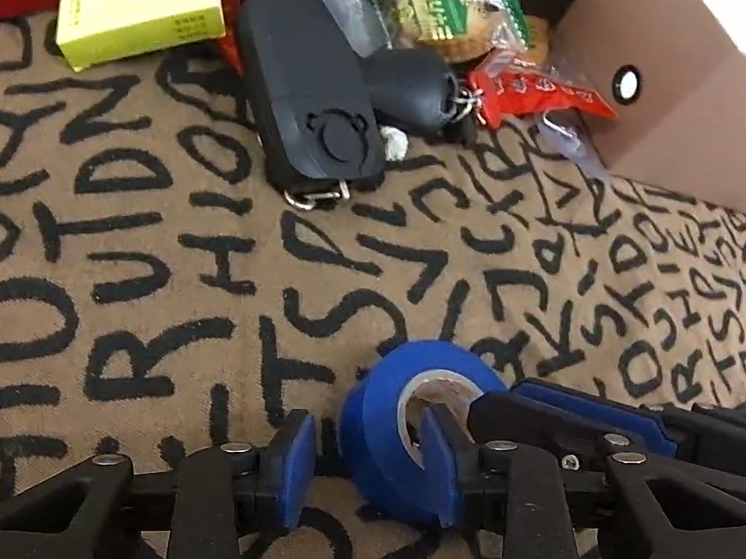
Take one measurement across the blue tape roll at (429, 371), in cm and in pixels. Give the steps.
Real span ≈ 5.3 cm
Edges: (370, 503), (450, 343)
Apparent span = √((450 − 370)² + (503 − 343)²) = 179 px
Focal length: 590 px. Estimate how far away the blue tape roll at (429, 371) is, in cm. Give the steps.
Depth = focal length × real span / apparent span = 590 × 5.3 / 179 = 17.5 cm
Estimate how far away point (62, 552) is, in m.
0.063
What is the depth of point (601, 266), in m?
0.284
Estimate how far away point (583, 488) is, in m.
0.093
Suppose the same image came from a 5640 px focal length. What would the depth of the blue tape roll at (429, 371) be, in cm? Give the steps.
Depth = focal length × real span / apparent span = 5640 × 5.3 / 179 = 167.0 cm
